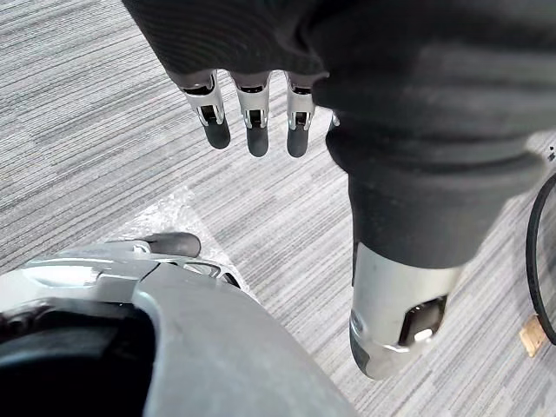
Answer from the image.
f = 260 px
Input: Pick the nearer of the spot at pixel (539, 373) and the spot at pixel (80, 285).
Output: spot at pixel (80, 285)
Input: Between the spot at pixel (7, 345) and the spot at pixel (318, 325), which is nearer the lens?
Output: spot at pixel (7, 345)
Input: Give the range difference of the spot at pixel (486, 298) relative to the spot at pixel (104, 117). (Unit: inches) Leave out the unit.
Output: 10.9
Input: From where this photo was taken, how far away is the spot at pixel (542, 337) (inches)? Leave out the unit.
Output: 33.6
